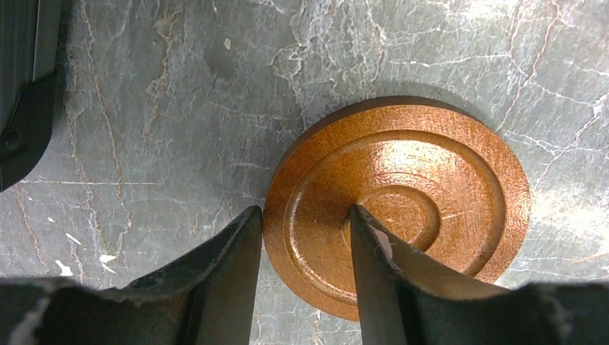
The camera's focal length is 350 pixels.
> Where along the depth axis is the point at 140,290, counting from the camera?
0.068 meters
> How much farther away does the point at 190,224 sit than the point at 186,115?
0.024 meters
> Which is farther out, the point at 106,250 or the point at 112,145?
the point at 106,250
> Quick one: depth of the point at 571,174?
0.144 meters
